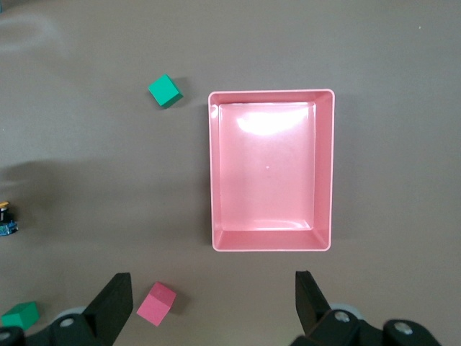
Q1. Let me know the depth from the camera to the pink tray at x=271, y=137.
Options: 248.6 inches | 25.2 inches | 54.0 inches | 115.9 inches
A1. 25.2 inches

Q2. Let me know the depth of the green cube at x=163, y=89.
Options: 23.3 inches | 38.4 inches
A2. 23.3 inches

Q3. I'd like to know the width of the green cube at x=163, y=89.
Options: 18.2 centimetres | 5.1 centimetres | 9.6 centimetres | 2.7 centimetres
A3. 5.1 centimetres

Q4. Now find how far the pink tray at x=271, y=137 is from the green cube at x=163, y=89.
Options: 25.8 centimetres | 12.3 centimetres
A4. 25.8 centimetres

